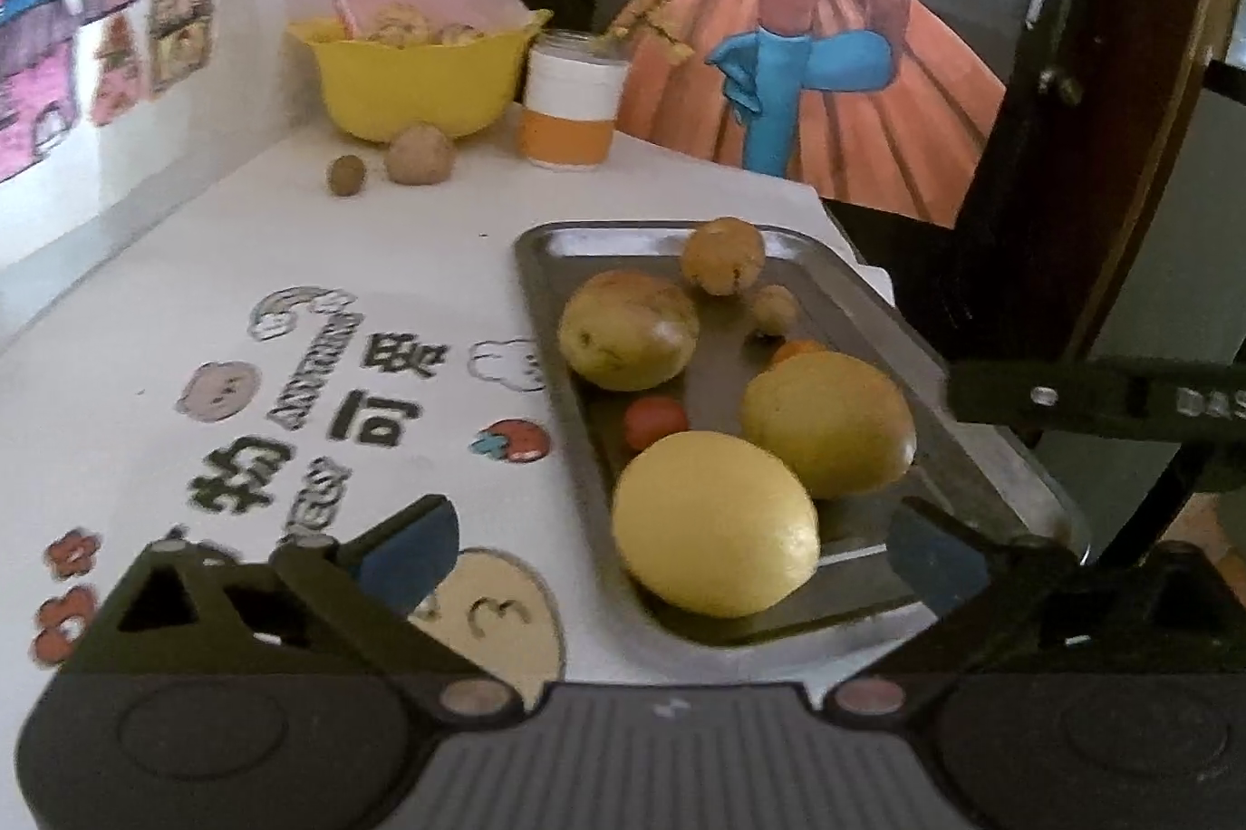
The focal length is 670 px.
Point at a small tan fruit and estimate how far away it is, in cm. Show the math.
Location: (724, 255)
Opposite edges: (706, 291), (741, 220)
Apparent size = √((741 - 706)² + (291 - 220)²) = 79 px
Actual size ≈ 4.6 cm
Distance = focal length × actual size / apparent size = 670 × 4.6 / 79 = 39.0 cm
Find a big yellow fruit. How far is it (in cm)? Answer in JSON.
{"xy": [714, 525], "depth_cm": 17.9}
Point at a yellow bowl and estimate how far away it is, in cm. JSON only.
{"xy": [377, 88], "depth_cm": 43.9}
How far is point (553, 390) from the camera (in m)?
0.27
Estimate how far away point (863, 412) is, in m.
0.23
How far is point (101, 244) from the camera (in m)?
0.27
